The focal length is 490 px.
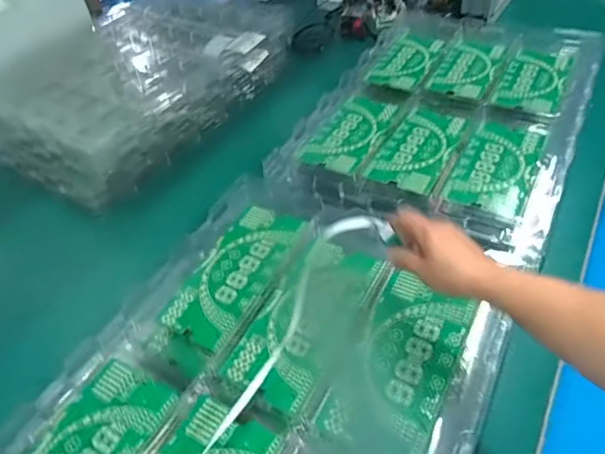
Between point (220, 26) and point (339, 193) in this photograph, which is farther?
point (220, 26)

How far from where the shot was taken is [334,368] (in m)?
0.578

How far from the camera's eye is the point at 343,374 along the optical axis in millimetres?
572

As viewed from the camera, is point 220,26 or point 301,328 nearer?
point 301,328

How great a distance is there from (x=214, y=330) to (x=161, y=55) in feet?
2.371

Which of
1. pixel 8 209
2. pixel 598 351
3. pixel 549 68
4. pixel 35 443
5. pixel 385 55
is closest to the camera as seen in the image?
pixel 598 351

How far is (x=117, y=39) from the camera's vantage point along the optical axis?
45.04 inches

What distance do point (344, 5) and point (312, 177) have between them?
76.2 cm

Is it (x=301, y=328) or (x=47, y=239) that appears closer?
(x=301, y=328)

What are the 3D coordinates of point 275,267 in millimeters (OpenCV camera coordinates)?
(-38, 57, 684)

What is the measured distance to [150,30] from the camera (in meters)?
1.147

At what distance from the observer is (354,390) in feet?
1.836

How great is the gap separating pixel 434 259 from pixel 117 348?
0.410 m

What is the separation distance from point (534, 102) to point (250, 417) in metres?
0.736

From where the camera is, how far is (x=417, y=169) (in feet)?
2.604

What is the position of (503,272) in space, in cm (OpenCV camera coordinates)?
(18.3, 4.2, 45.3)

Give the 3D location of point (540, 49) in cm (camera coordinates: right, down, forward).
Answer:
(48.1, -36.1, 99.3)

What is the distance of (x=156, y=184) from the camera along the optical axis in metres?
0.997

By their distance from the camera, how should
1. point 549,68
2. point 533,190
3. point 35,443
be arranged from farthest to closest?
point 549,68, point 533,190, point 35,443

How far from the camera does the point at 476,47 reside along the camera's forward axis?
1035mm

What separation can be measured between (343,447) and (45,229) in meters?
1.052

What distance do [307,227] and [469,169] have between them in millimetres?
280

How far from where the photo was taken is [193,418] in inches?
21.40
